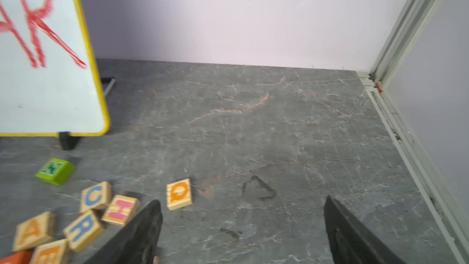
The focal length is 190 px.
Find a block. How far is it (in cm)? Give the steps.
Location: (33, 230)
Opposite edges: (28, 220), (40, 244)
Apparent size = √((40 - 28)² + (244 - 220)²) = 27 px
Actual size ≈ 3.4 cm
Distance = focal length · actual size / apparent size = 190 · 3.4 / 27 = 23.9 cm
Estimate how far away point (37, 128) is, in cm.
31.4
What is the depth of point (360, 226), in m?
0.072
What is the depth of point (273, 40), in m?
0.460
